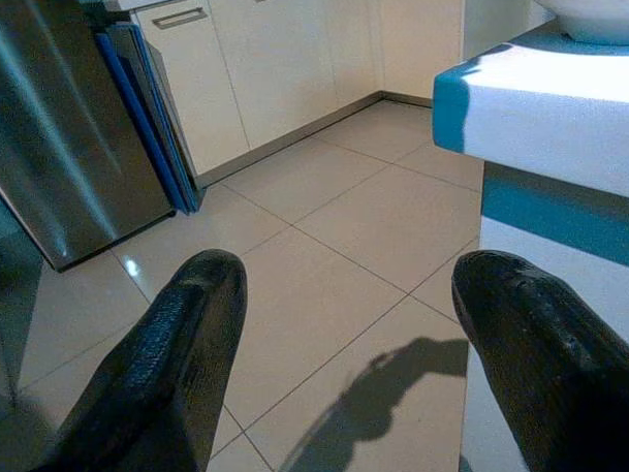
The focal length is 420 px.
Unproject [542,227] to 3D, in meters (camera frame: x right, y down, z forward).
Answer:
(0.115, -0.004, 0.210)

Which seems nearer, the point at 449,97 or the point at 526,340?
the point at 526,340

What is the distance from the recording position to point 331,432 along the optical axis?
0.89 meters

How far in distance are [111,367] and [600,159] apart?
175 millimetres

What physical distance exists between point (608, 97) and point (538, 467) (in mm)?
134

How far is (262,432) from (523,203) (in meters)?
0.86

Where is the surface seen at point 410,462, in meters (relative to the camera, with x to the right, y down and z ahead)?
(0.185, 0.437, 0.808)

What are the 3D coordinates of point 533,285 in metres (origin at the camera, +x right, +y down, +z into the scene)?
(0.039, 0.009, 0.075)

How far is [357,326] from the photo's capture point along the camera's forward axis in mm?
1089

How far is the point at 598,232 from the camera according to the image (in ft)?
0.61

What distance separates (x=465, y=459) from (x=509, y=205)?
0.979ft

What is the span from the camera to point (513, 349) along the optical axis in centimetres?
7.5

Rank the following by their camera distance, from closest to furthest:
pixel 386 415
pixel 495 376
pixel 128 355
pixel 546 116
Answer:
1. pixel 128 355
2. pixel 495 376
3. pixel 546 116
4. pixel 386 415

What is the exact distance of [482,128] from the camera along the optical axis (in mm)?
190

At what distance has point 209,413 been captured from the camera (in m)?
0.07

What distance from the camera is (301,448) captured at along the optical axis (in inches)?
34.37

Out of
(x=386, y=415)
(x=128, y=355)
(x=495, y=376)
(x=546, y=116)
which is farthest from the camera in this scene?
(x=386, y=415)

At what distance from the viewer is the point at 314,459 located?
0.85 metres

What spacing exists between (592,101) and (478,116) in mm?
47

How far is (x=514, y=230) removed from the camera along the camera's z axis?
0.23m

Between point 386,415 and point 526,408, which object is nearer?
point 526,408

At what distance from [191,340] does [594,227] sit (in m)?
0.19

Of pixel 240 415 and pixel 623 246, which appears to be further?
pixel 240 415
